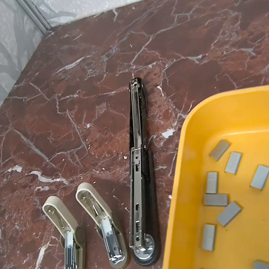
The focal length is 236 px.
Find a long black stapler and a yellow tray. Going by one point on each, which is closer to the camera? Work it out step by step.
Long black stapler: at (141, 179), depth ≈ 31.9 cm
Yellow tray: at (171, 215), depth ≈ 23.6 cm
Compare the depths: 23.6 < 31.9
Closer to the camera: yellow tray
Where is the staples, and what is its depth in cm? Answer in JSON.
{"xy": [260, 177], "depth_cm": 27.2}
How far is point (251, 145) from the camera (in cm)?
29.8
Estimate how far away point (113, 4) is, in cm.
68.5
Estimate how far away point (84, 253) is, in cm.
33.4
